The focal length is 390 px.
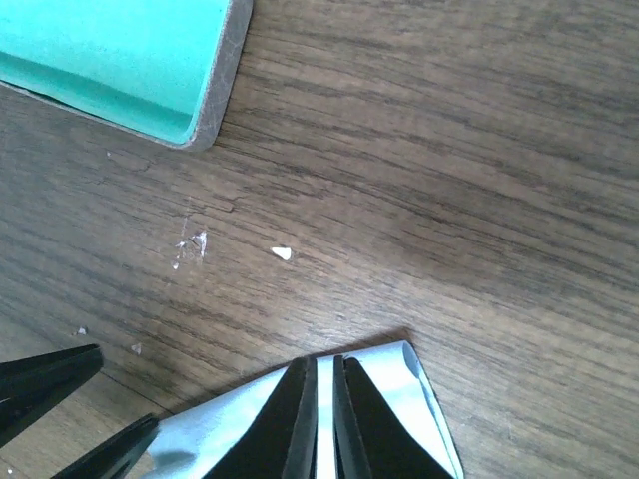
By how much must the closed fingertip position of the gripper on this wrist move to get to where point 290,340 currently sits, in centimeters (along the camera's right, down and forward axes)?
(-1.3, 0.7, 6.2)

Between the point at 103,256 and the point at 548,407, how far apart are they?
193mm

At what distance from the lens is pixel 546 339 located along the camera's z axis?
0.129m

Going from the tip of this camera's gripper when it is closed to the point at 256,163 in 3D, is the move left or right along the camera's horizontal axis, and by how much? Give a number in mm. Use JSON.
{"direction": "left", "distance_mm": 26}

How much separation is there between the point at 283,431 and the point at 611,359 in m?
0.118

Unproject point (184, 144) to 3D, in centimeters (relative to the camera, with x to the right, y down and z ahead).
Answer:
(-4.9, -3.5, 14.3)

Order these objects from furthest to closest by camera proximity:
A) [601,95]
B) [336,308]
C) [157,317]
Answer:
[157,317], [336,308], [601,95]

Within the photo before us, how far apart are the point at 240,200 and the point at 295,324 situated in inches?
2.16

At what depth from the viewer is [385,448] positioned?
5.6 cm

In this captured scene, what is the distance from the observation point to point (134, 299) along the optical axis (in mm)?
179

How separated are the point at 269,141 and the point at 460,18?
0.256 feet

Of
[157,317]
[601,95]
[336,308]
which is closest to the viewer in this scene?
[601,95]

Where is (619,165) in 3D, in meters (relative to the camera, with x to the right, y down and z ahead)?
(0.092, -0.023, 0.117)

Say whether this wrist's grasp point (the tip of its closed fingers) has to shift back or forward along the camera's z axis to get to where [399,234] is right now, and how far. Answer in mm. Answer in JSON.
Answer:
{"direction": "forward", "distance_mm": 44}

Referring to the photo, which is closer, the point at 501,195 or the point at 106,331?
the point at 501,195

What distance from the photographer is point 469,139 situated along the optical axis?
5.08 inches

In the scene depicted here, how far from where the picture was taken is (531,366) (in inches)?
5.16

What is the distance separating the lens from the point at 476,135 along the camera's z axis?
0.421ft

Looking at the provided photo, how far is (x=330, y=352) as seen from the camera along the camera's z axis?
0.153 m

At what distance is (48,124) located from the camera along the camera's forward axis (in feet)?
0.602

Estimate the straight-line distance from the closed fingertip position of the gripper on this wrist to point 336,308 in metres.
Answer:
0.056

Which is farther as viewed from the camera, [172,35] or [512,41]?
[172,35]

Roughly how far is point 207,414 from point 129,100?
0.138 m

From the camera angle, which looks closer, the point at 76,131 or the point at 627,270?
the point at 627,270

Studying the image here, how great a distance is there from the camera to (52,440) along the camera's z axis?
207 millimetres

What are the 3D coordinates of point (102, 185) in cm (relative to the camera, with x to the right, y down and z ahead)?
(-9.9, -2.5, 17.8)

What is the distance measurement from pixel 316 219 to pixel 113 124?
0.288 feet
